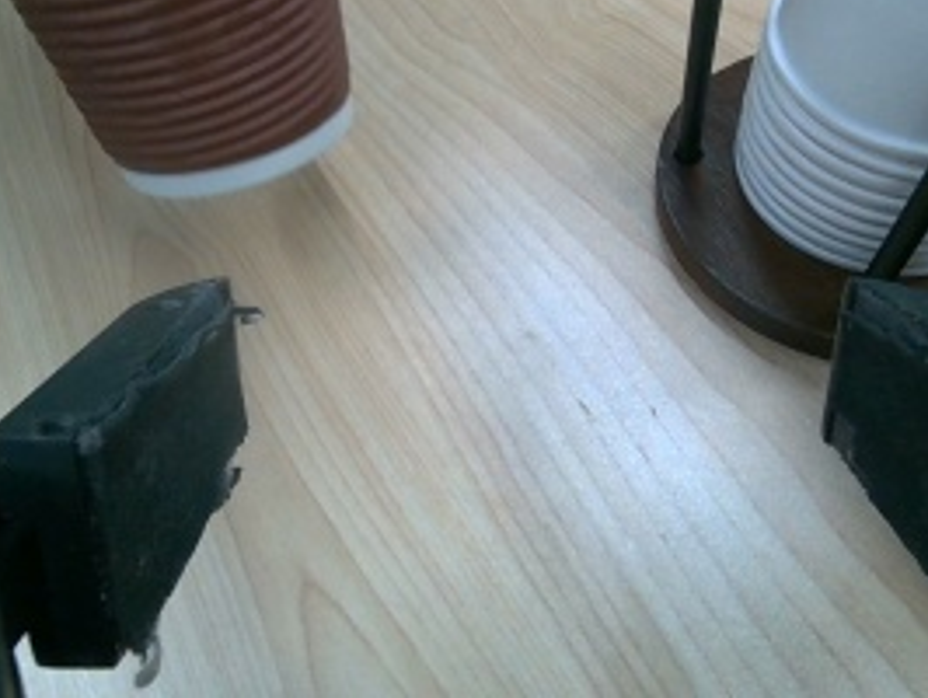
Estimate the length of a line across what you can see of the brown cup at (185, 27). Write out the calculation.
Actual size ≈ 6.4 cm
Edge pixels: (33, 27), (340, 27)
Size in pixels = 340 - 33 = 307 px
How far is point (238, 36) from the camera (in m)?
0.159
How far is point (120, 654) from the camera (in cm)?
6.7
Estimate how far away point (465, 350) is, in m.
0.208
